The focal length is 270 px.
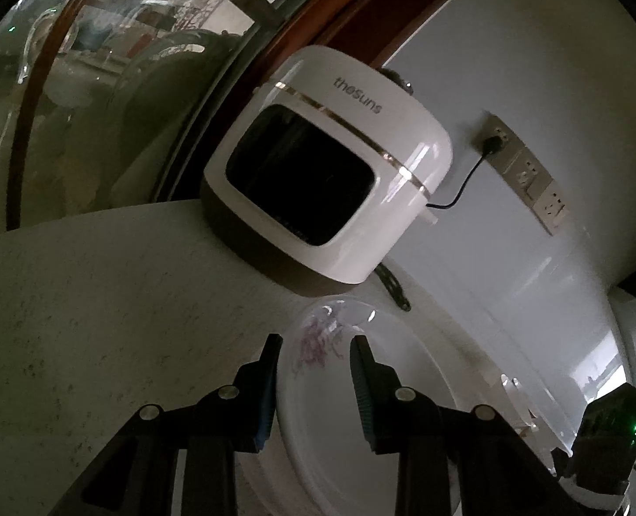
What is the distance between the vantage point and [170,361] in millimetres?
125

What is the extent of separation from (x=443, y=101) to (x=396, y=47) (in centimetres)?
13.8

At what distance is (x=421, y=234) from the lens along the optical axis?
47.0 centimetres

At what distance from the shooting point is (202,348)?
5.80 inches

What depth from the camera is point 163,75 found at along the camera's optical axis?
314mm

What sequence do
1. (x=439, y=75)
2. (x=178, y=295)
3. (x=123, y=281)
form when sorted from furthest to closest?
(x=439, y=75), (x=178, y=295), (x=123, y=281)

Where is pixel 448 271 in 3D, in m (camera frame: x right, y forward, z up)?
(0.247, 0.468, -0.023)

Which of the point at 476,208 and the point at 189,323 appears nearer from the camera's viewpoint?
the point at 189,323

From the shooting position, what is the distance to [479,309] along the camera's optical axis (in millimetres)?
462

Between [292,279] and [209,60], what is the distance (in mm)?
389

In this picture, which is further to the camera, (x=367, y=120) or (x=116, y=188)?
(x=116, y=188)

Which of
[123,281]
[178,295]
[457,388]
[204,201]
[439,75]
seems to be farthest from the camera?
[439,75]

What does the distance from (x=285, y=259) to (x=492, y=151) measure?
0.42 m

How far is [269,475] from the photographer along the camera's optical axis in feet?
0.34

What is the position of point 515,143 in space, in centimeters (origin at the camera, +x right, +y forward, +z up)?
(36.5, 36.7, 21.8)

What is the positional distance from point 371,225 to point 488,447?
0.606 ft

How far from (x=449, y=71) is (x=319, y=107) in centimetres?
40.4

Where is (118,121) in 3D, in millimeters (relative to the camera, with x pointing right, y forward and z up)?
(-358, 338, 252)

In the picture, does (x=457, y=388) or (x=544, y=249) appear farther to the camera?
(x=544, y=249)

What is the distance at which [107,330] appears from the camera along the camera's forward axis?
0.11m

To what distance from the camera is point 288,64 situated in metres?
0.19

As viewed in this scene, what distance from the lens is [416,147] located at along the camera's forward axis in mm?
192

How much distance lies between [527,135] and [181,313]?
59.5 cm
